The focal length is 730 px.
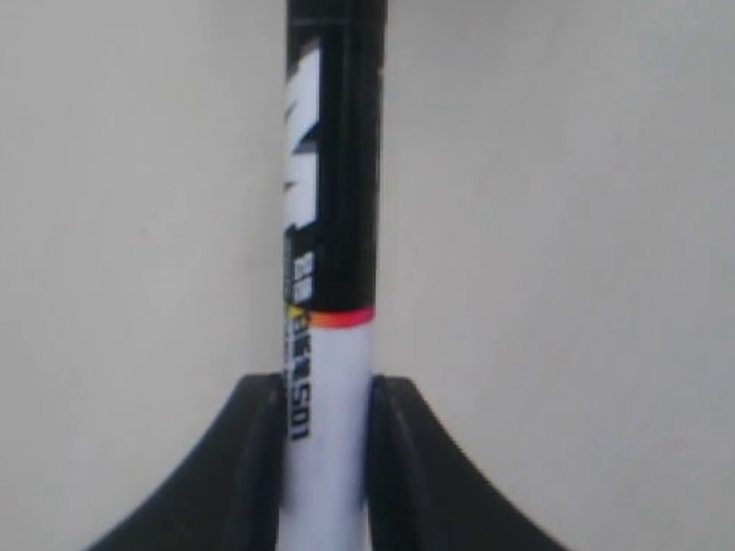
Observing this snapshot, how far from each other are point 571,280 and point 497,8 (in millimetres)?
53

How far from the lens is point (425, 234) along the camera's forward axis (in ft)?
0.509

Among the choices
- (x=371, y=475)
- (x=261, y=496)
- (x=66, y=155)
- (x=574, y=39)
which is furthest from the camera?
(x=66, y=155)

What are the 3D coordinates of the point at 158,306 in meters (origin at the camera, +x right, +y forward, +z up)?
(-0.057, 0.199, -0.008)

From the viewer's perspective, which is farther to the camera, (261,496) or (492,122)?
(492,122)

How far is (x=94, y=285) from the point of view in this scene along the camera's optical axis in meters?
0.209

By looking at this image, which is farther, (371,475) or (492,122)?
(492,122)

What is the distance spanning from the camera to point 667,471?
143mm

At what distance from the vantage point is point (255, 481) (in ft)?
0.280

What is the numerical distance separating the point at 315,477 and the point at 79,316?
0.446ft

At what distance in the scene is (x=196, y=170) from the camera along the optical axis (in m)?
0.182

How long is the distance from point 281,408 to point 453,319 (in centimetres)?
6.2

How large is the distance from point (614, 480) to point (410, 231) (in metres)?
0.063

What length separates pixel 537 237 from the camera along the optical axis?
144 millimetres

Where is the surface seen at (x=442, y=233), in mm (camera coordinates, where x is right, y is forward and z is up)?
(15, 153, 9)

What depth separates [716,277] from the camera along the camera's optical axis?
131 mm

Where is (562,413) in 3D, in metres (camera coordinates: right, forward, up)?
(0.038, 0.150, -0.027)

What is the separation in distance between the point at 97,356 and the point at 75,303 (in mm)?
17

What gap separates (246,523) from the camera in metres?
0.077

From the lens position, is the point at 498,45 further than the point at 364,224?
Yes

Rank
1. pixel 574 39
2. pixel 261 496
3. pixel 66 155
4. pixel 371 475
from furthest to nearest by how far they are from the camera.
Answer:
pixel 66 155 > pixel 574 39 > pixel 371 475 > pixel 261 496

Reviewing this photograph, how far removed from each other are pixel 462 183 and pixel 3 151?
5.81 inches

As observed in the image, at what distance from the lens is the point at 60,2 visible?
0.192 m
